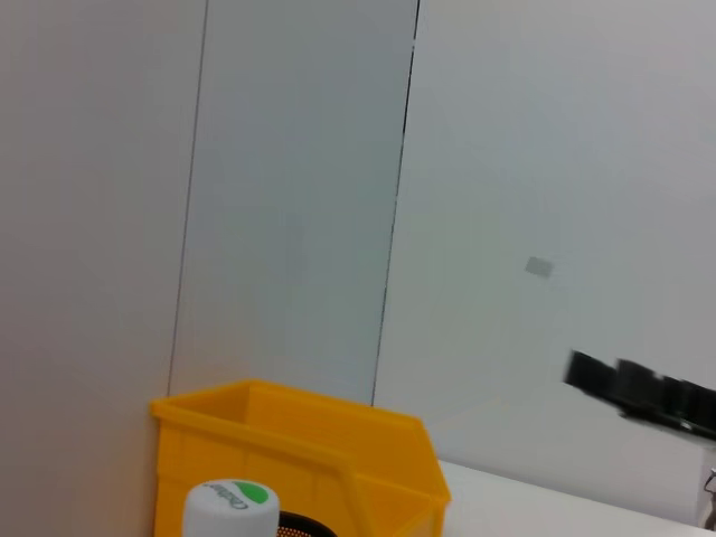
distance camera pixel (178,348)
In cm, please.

57.1

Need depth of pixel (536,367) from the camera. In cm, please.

83.7

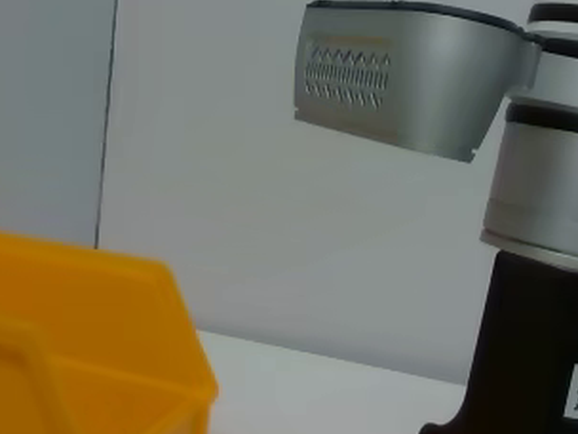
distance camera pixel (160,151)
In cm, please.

89.5

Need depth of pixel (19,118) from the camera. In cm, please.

77.6

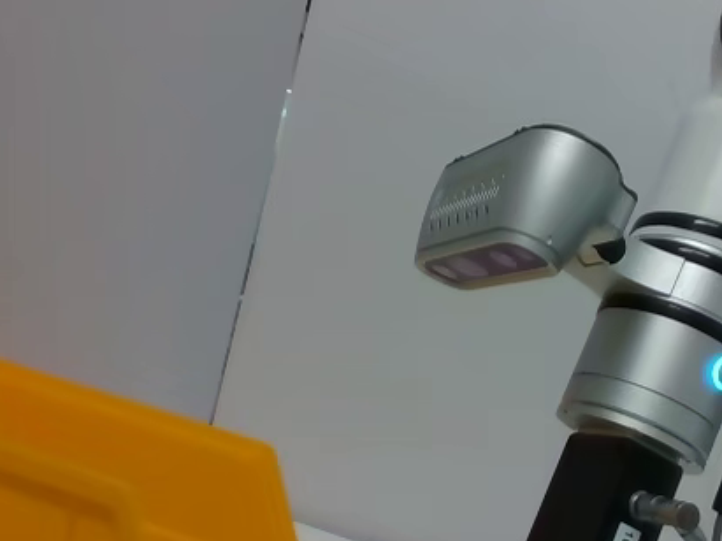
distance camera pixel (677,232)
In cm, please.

43.8

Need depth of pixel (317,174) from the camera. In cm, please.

86.9

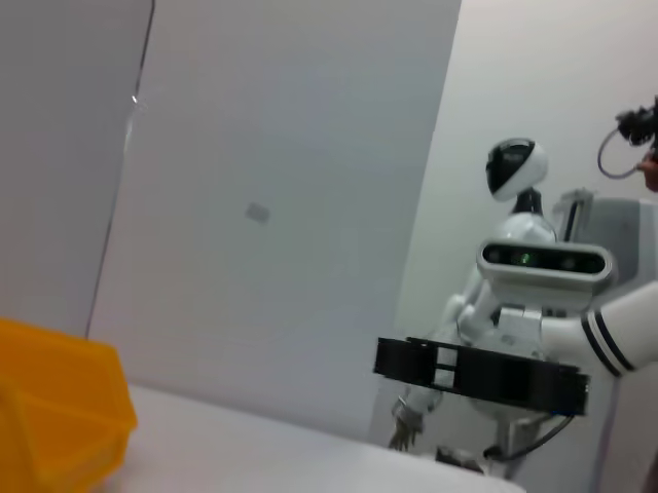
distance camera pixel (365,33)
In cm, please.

80.4

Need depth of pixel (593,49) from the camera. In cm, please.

256.7

